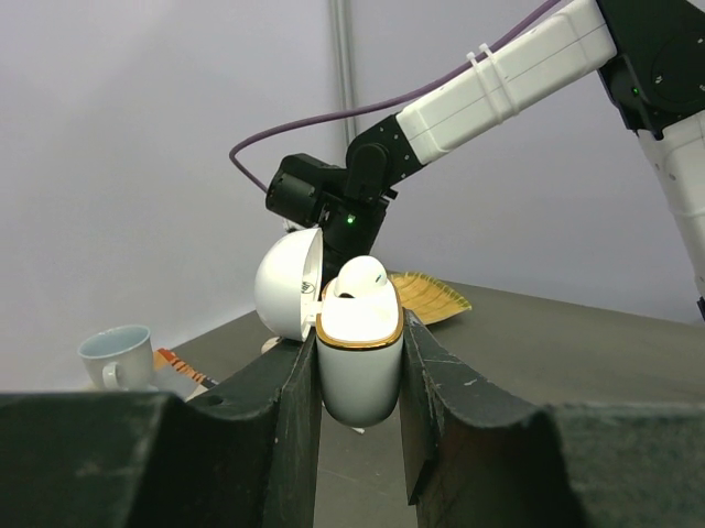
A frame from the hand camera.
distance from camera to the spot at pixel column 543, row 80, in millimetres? 359 mm
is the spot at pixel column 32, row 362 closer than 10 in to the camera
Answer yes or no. no
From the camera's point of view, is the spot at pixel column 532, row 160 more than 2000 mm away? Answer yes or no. no
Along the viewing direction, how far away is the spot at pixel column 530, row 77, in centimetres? 36.1 cm
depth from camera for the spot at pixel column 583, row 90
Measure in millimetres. 696 mm
